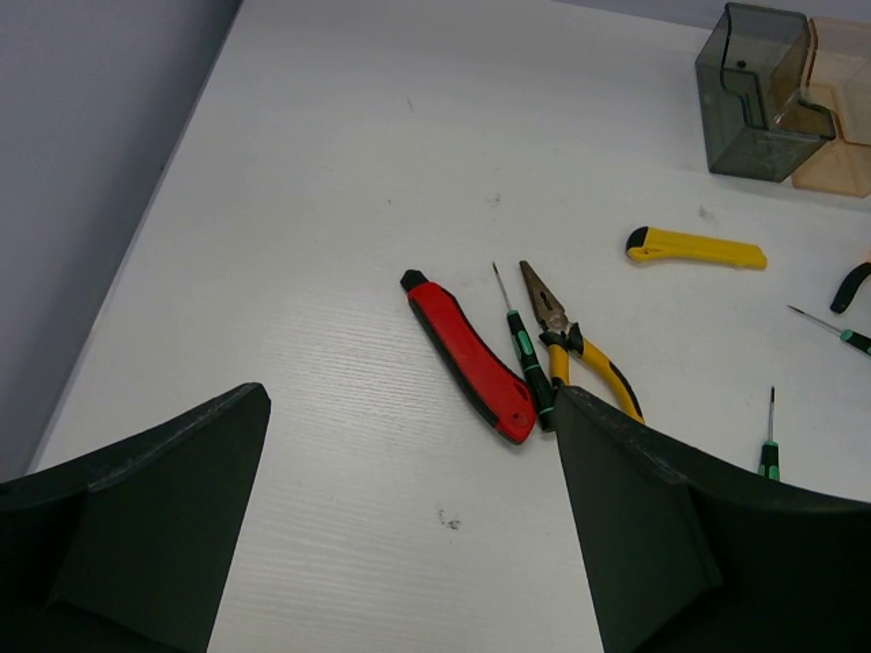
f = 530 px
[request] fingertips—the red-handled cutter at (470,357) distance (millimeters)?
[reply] 231
